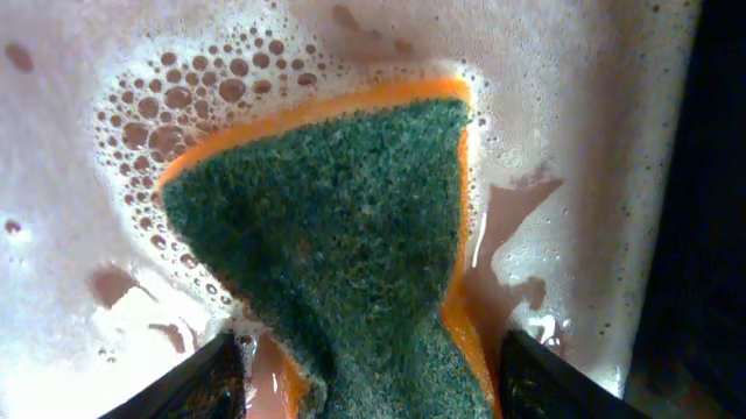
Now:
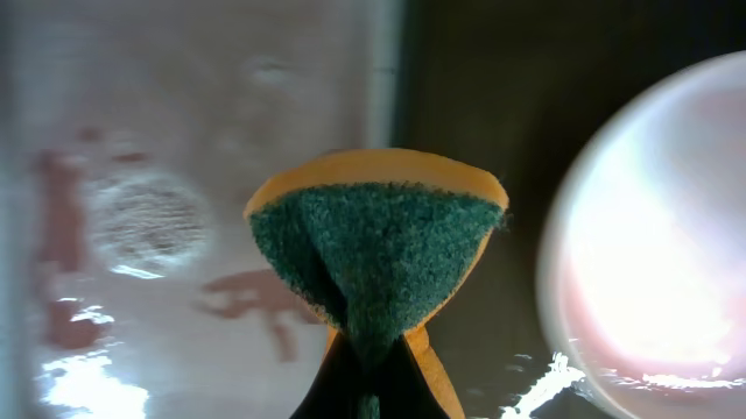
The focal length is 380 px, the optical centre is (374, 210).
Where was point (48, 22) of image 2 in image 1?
out of view
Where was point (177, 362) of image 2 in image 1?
out of view
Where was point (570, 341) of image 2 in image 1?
out of view
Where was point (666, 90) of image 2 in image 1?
out of view
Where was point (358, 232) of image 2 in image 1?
moved
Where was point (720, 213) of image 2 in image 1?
out of view
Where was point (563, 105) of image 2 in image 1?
out of view
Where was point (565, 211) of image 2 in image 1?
out of view
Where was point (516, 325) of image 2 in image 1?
out of view
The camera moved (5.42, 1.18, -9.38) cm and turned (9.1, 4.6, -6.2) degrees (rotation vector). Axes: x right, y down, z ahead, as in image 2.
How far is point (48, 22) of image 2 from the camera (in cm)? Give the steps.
Same point in image 1: out of view, so can't triangulate
Estimated depth ≈ 15.6 cm
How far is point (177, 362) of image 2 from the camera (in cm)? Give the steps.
Same point in image 1: out of view, so can't triangulate
Estimated depth ≈ 18.3 cm
